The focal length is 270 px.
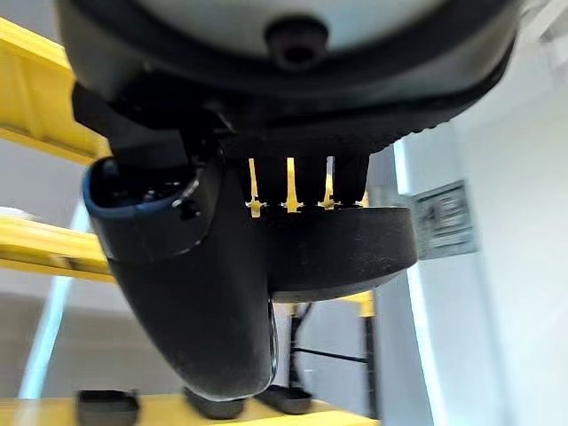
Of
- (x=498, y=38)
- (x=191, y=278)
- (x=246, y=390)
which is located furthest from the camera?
(x=246, y=390)

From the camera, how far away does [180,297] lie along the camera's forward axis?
68 millimetres

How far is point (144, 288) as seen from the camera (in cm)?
6.7

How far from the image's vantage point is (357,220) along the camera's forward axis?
0.094m

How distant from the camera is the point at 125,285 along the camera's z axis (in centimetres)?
6.8

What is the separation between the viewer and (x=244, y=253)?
7.3 centimetres

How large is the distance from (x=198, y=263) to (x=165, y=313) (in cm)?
1.8

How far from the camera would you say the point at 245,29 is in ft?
0.144

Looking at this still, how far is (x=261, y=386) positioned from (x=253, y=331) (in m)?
0.028

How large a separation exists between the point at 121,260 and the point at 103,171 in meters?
0.022

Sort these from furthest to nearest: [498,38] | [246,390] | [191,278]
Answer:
[246,390]
[191,278]
[498,38]

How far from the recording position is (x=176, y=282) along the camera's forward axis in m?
0.066

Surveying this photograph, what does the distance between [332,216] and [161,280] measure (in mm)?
56

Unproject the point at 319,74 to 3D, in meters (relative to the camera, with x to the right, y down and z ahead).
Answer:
(0.007, -0.027, 0.049)

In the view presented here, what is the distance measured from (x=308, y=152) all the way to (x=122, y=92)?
53 mm

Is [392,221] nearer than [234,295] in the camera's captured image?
No

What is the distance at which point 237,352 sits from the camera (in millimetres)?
80

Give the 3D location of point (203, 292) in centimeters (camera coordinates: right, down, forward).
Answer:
(-2.0, 1.8, 6.9)

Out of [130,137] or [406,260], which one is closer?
[130,137]

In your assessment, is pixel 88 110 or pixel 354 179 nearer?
pixel 88 110

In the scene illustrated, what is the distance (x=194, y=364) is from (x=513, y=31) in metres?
0.114

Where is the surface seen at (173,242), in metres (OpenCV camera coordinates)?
(-0.024, 0.005, 0.061)

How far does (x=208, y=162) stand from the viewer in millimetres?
64
